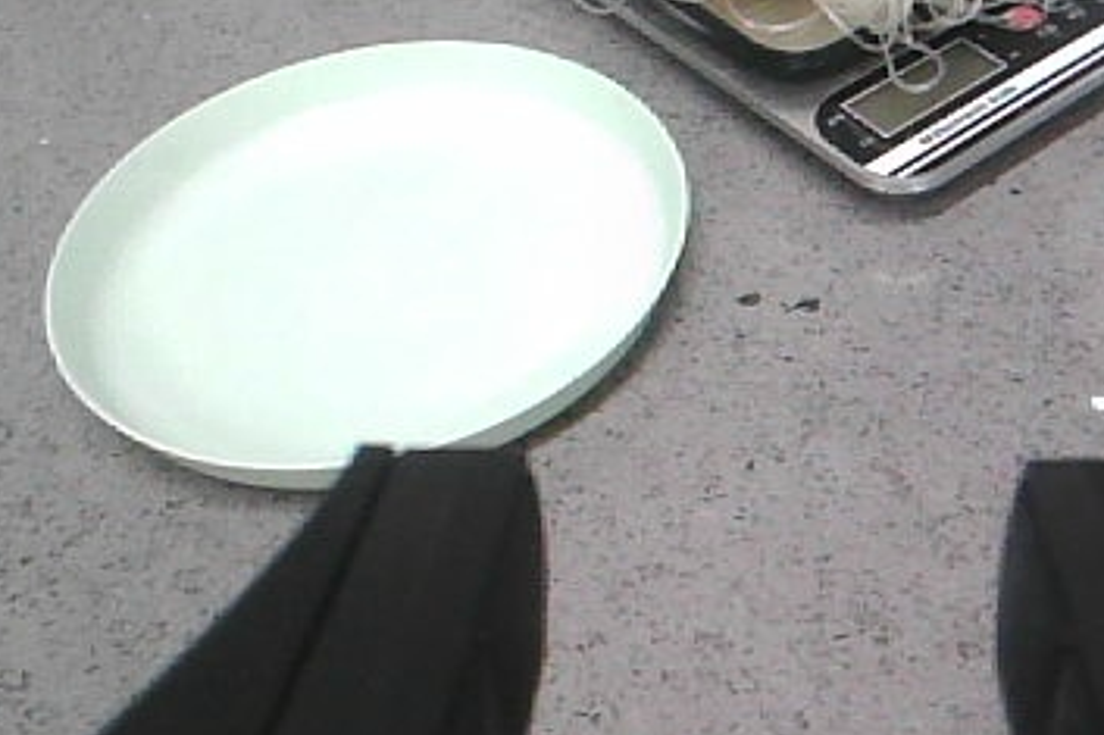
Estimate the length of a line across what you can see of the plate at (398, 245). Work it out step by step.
Actual size ≈ 17.9 cm
Opposite edges: (48, 339), (686, 182)
Size in the image = √((686 − 48)² + (339 − 182)²) = 657 px
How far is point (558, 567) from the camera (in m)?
0.38
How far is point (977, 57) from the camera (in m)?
0.49
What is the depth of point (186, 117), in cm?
49.2
